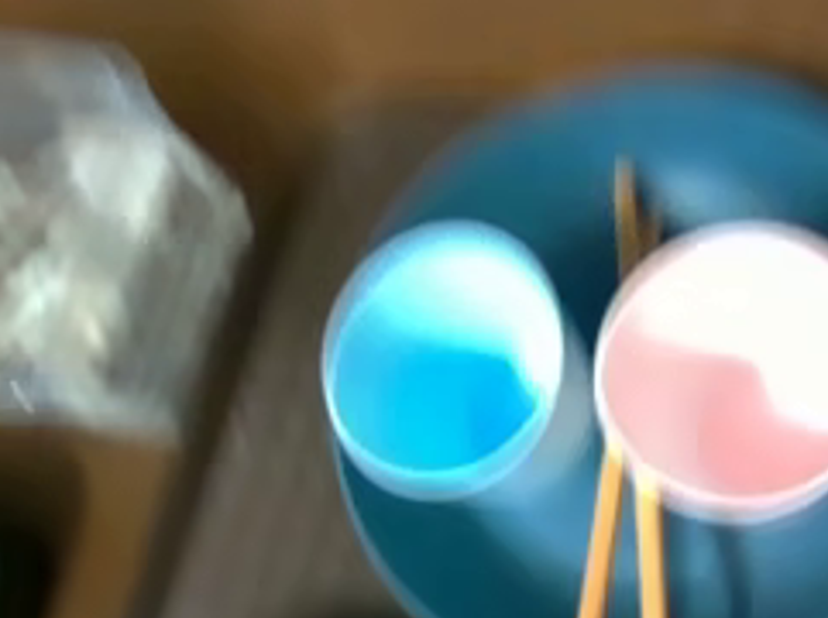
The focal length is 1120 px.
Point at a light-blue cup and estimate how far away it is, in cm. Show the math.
Pixel: (458, 372)
Opposite edges: (441, 225), (468, 495)
Size in pixels = √((468 - 441)² + (495 - 225)²) = 271 px
Physical size ≈ 8.2 cm
Distance from the camera = focal length · physical size / size in pixels = 1120 · 8.2 / 271 = 33.9 cm
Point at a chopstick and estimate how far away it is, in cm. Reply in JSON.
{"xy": [651, 547], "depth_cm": 34.1}
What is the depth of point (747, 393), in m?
0.300
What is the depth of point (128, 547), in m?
0.462
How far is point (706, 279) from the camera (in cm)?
30.5
